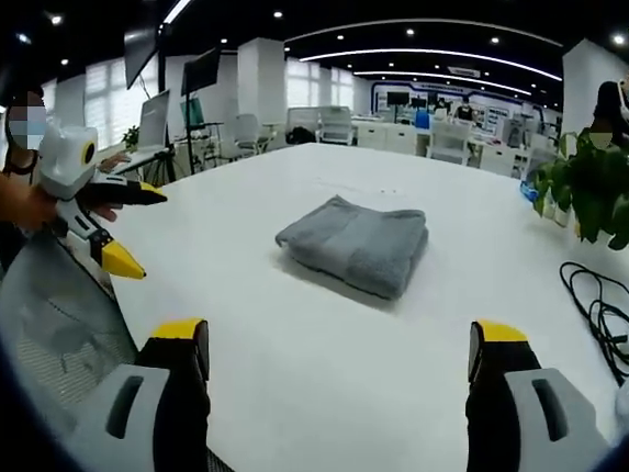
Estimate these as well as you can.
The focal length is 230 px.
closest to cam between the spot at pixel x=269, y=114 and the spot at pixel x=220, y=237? the spot at pixel x=220, y=237
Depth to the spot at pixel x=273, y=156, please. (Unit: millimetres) 1057mm
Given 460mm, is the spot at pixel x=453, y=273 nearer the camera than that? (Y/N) Y
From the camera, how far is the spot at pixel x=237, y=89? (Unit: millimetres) 4014mm
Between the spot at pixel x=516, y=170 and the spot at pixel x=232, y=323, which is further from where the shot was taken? the spot at pixel x=516, y=170
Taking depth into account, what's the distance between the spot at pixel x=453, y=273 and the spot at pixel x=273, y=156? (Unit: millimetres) 966mm
